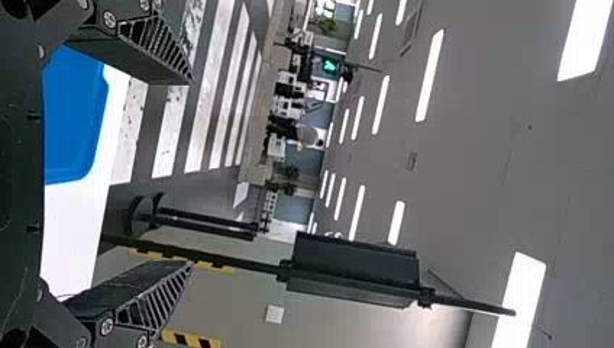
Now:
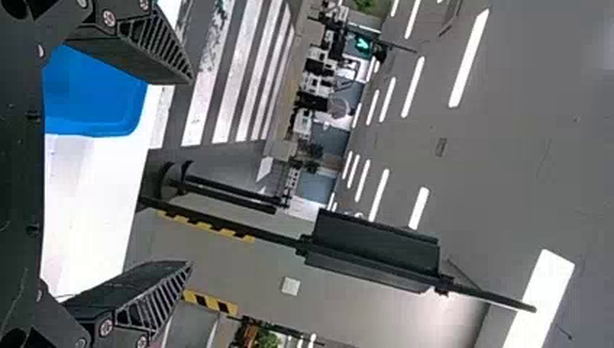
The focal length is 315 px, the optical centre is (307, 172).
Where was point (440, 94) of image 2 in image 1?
[407, 111]
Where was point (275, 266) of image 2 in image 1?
[256, 295]
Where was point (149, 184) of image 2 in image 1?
[118, 221]
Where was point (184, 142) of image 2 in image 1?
[154, 174]
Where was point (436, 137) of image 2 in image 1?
[406, 151]
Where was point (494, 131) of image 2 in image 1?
[459, 142]
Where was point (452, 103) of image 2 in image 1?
[418, 118]
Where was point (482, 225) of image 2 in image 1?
[458, 234]
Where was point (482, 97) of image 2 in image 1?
[446, 111]
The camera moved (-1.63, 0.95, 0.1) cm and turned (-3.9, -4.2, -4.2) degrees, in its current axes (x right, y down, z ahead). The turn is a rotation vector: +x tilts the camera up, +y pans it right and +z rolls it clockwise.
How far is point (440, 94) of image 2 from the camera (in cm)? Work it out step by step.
Match in image 1: (407, 111)
Lens distortion: small
Corrected for the turn = (407, 111) rotated by (3.9, 4.2, 4.2) degrees = (440, 95)
Shift in y = 95 - 94 = 1 px, too small to triangulate
Estimated depth ≈ 462.1 cm
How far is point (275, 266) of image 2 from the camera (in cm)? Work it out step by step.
Match in image 1: (256, 295)
Lens distortion: small
Corrected for the turn = (256, 295) rotated by (3.9, 4.2, 4.2) degrees = (273, 267)
Shift in x = 273 - 275 = -2 px, too small to triangulate
Estimated depth ≈ 236.6 cm
